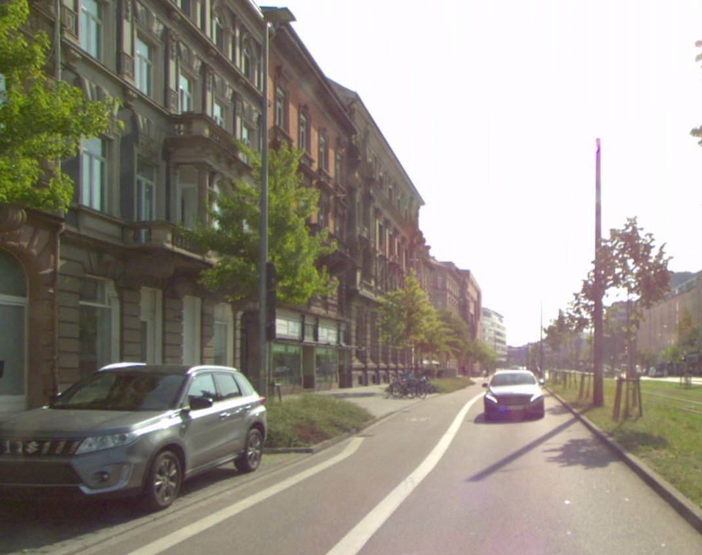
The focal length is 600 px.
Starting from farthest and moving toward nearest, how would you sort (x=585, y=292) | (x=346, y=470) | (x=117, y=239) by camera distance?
(x=585, y=292)
(x=117, y=239)
(x=346, y=470)

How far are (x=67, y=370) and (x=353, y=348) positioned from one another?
23912 millimetres

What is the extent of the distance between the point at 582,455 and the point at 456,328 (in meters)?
45.4

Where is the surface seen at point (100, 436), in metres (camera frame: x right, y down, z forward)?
(-2.46, 1.70, 6.99)

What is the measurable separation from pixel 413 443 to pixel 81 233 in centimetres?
1057

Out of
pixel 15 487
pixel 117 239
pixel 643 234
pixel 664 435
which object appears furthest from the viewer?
pixel 117 239

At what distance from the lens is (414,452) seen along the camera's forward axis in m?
11.8

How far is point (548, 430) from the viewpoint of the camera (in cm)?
1409

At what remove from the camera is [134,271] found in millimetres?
19718

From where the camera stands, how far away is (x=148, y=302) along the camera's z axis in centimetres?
2142

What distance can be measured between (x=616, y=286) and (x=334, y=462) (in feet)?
29.8

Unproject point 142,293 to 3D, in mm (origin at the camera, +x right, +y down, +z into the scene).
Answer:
(-6000, 689, 21218)

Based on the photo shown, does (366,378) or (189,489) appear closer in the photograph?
(189,489)

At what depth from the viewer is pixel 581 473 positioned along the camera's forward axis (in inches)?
325

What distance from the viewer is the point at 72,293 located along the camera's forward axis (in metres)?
17.8

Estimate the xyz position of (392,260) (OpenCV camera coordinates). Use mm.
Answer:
(4062, -1348, 52676)

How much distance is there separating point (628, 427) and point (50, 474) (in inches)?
457

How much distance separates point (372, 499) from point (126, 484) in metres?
2.75

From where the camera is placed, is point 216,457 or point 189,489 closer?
point 189,489

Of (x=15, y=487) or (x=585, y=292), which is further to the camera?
(x=585, y=292)

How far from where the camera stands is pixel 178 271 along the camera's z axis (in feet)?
71.3

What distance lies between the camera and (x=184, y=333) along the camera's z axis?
22.9m

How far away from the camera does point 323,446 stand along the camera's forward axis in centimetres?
1257
